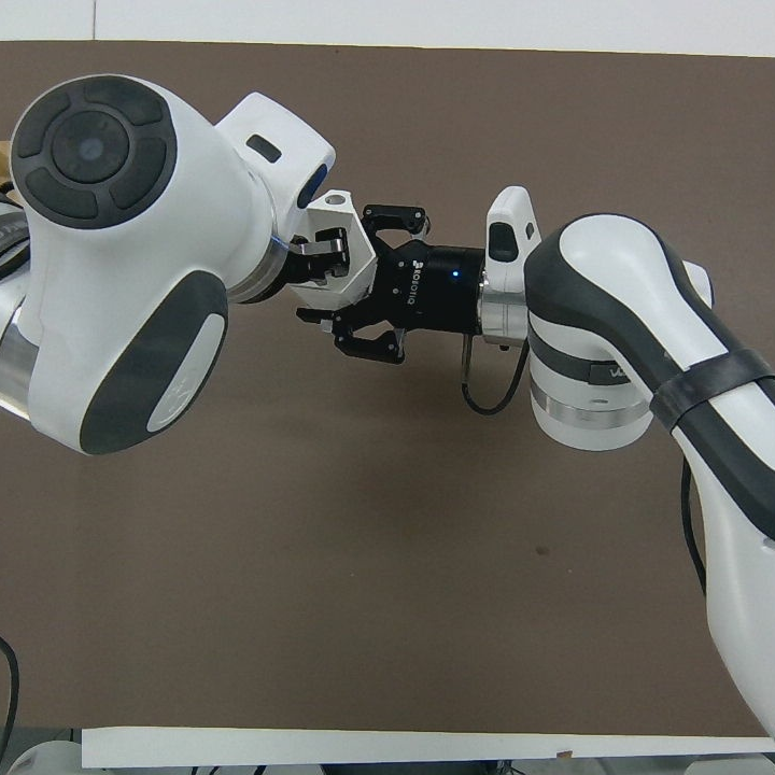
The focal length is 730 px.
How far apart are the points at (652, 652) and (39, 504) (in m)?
0.715
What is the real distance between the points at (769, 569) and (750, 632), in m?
0.037
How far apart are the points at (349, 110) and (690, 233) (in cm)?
43.4
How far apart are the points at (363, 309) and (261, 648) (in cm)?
41.9
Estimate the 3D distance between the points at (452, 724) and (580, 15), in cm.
84.6
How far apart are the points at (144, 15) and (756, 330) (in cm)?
82.0
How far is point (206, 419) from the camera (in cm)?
84.7
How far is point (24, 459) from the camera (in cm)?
83.9
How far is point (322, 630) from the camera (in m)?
0.829
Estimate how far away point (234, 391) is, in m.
0.849
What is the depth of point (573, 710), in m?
0.818
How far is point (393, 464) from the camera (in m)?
0.843
